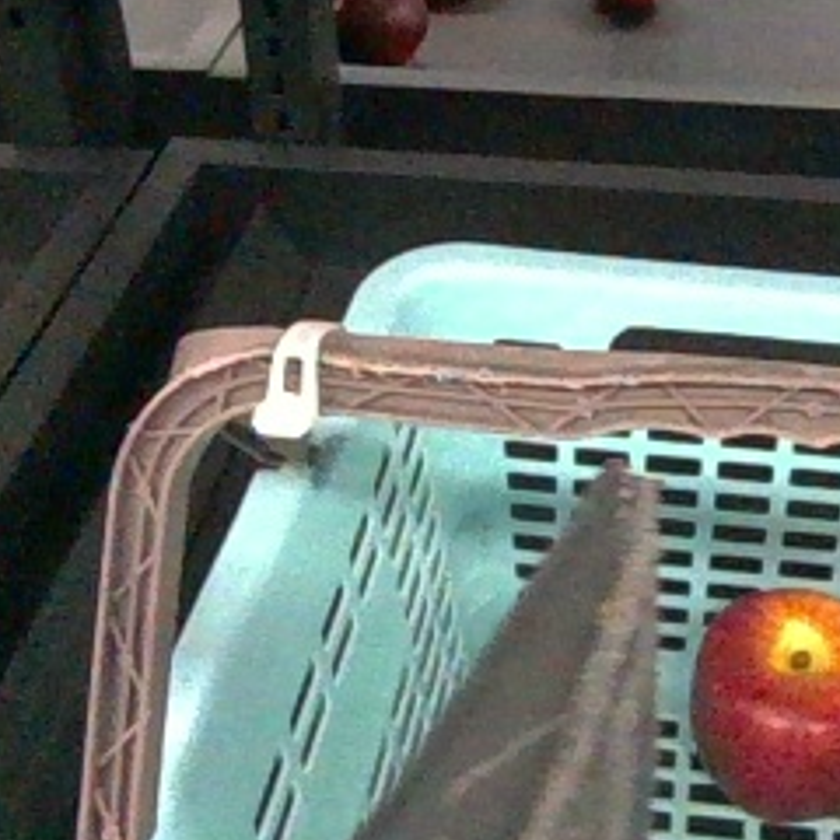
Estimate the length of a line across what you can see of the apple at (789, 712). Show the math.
Actual size ~ 7.6 cm
Edge pixels: (789, 589), (789, 824)
Size in the image = 824 - 589 = 235 px
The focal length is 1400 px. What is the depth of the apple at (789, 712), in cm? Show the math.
Distance from the camera = focal length * actual size / size in the image = 1400 * 7.6 / 235 = 45.3 cm
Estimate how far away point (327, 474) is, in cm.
41.6
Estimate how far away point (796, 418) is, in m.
0.283
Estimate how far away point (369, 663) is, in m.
0.443
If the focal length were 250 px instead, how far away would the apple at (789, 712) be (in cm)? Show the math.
Distance from the camera = focal length * actual size / size in the image = 250 * 7.6 / 235 = 8.1 cm
